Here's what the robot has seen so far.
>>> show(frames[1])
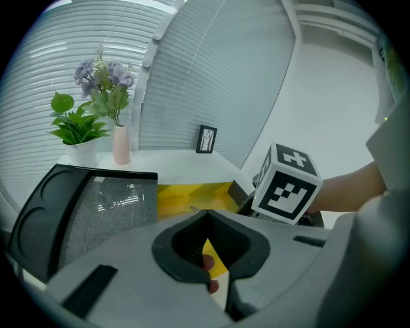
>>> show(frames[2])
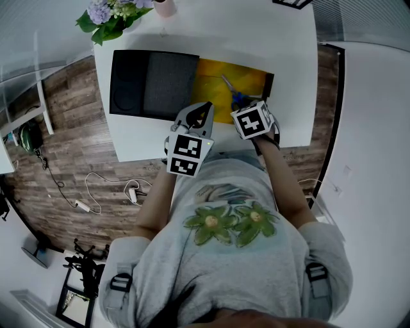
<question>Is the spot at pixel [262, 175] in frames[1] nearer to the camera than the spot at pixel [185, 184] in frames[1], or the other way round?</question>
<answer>spot at pixel [262, 175] in frames[1]</answer>
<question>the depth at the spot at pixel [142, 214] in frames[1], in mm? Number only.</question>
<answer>126</answer>
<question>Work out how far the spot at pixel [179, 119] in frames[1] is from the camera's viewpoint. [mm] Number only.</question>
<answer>424</answer>
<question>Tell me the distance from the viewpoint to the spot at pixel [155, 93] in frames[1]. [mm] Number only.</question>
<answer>303</answer>
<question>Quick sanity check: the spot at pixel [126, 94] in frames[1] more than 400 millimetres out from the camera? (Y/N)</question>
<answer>N</answer>
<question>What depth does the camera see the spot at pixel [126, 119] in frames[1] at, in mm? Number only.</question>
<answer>284</answer>
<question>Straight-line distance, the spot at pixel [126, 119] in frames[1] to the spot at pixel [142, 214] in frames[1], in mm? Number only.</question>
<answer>348</answer>
